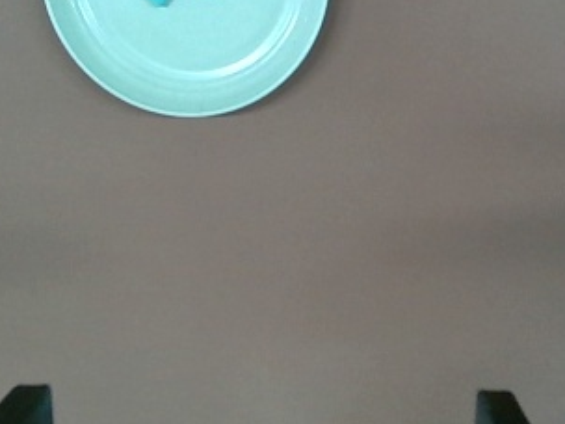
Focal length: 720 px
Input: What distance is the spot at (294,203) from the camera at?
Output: The spot at (294,203) has a depth from the camera of 56.6 cm.
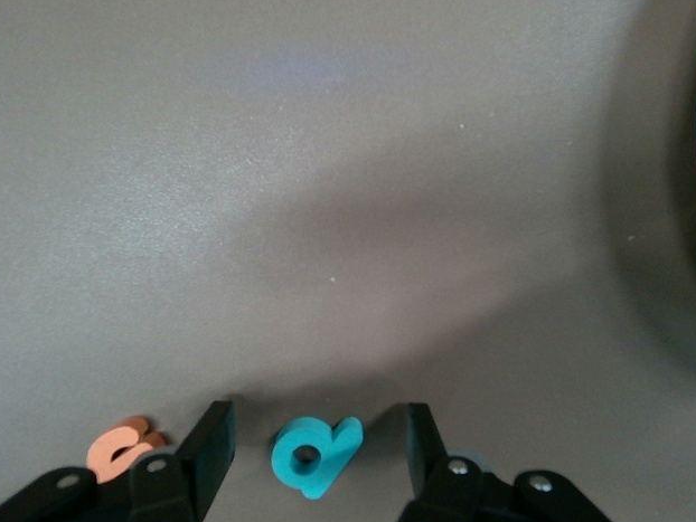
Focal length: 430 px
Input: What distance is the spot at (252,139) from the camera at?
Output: The spot at (252,139) has a depth from the camera of 14.4 cm.
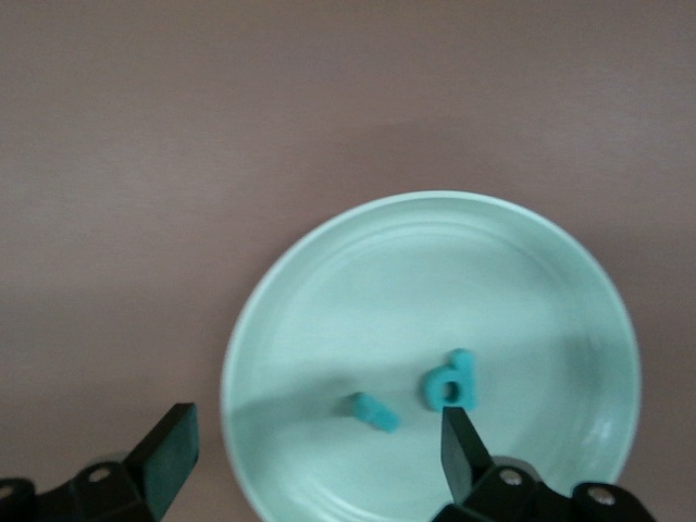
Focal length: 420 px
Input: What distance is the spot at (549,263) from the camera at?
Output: The spot at (549,263) has a depth from the camera of 20.5 cm.
